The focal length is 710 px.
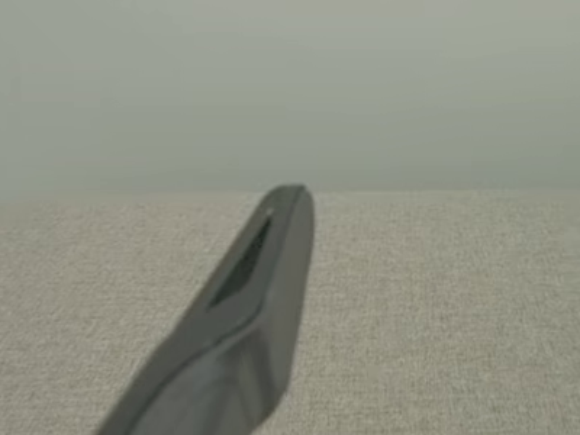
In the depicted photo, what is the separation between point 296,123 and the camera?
0.736 metres

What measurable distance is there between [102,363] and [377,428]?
0.410 feet

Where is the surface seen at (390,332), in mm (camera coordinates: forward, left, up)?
(323, -45, -52)

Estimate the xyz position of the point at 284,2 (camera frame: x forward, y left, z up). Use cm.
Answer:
(67.1, 0.5, 20.1)

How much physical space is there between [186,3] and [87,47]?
107mm

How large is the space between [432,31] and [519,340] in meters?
0.427

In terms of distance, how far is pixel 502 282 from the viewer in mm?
346

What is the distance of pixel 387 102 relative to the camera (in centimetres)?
70.7

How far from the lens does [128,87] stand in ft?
2.441

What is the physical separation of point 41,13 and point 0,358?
0.459m

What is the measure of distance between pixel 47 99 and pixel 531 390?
615 millimetres

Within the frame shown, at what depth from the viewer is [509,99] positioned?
683 mm

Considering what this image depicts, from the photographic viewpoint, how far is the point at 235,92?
0.728 meters

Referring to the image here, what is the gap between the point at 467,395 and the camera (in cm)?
28.3

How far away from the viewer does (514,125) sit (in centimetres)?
69.8

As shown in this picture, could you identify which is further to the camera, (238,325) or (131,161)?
(131,161)

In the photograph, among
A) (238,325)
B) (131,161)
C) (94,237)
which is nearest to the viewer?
(238,325)

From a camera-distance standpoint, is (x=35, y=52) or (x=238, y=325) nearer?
(x=238, y=325)

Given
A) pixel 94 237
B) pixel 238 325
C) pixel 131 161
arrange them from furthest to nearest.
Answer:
pixel 131 161
pixel 94 237
pixel 238 325

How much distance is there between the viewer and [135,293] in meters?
0.378

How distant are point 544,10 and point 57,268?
18.61 inches

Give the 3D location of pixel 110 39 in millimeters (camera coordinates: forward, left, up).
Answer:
(720, 165, 169)
